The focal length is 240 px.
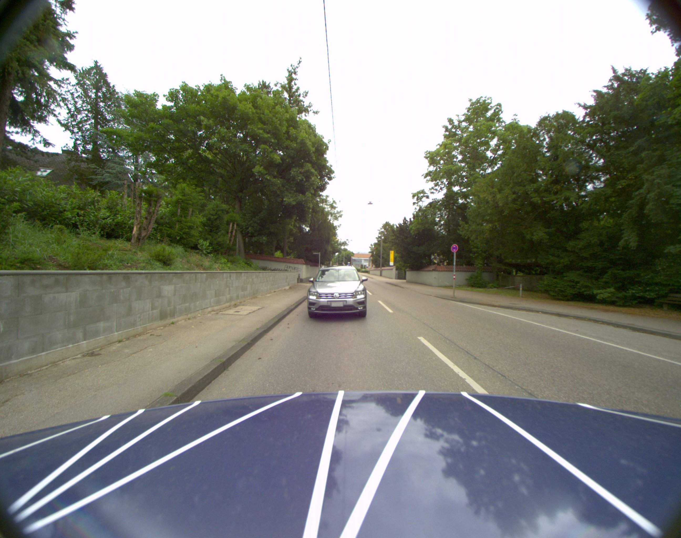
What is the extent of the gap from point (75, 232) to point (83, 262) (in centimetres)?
247

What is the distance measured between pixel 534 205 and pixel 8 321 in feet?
58.8

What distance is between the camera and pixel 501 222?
1380 cm

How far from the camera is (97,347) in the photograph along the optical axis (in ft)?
12.5

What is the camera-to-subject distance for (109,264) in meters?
6.03

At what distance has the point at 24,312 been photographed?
2.93 meters

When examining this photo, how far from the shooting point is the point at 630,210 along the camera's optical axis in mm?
8938

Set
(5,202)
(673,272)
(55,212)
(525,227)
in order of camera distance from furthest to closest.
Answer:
(525,227) > (673,272) > (55,212) > (5,202)

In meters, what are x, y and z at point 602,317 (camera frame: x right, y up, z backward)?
(9.34, -1.66, -8.56)

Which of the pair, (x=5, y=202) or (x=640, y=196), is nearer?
(x=5, y=202)

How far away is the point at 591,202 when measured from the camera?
1003cm

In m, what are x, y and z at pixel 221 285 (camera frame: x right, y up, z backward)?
(-3.91, -0.45, -7.74)

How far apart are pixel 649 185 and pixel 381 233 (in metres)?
54.7

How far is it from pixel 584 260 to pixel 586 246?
1551 millimetres

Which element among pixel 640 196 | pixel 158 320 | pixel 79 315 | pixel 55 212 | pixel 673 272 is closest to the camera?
pixel 79 315

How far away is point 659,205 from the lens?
8050 mm

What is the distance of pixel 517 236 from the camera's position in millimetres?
13765

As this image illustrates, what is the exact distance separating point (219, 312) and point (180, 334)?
7.95 ft

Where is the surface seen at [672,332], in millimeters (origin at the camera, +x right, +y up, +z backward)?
(9244, -1696, -6687)

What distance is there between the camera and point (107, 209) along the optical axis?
313 inches

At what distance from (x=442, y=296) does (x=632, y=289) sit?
7.85 metres

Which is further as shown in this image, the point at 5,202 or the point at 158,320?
the point at 5,202

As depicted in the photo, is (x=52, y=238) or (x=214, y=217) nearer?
(x=52, y=238)
